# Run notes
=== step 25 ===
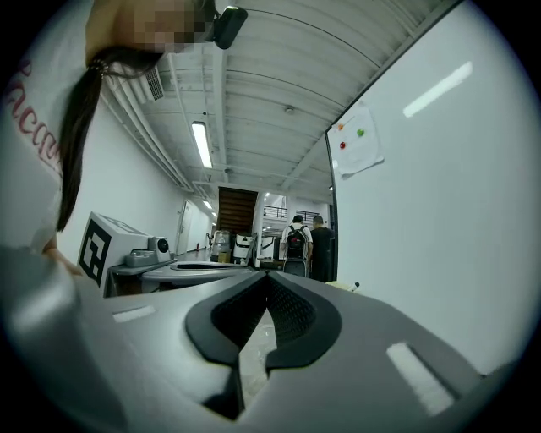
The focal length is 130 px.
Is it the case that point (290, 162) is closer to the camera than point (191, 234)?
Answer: yes
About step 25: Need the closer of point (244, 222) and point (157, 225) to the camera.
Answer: point (157, 225)
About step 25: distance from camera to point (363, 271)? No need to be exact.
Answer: 0.3 m
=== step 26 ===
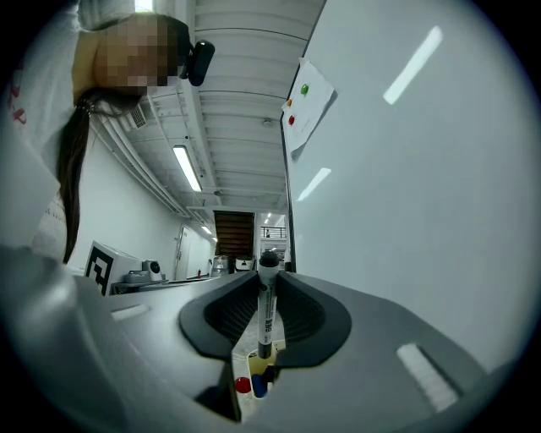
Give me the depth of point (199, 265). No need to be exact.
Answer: 4.3 m
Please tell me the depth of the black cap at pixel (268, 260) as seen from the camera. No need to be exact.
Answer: 0.1 m
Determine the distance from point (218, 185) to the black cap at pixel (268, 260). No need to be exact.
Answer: 2.9 m
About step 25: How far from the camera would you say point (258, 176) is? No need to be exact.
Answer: 3.3 m
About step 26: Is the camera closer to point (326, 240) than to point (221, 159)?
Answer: yes
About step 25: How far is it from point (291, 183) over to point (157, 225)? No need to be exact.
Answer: 3.6 m
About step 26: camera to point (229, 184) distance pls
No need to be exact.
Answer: 2.8 m
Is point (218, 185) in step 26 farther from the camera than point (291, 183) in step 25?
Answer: no
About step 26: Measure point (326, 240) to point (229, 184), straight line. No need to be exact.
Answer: 2.9 m
